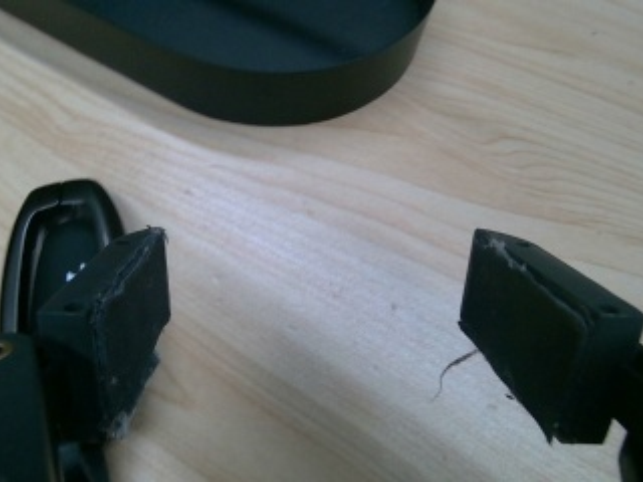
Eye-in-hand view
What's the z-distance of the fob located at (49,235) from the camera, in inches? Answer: Its depth is about 5.5 inches.
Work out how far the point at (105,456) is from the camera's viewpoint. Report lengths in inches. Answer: Around 4.8 inches.
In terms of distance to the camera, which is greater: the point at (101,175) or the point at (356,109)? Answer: the point at (356,109)
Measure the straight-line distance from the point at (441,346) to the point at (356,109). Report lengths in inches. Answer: I'd say 4.1 inches.
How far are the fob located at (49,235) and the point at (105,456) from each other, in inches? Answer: They're about 2.9 inches apart.
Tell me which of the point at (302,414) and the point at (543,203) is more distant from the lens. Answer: The point at (543,203) is farther.
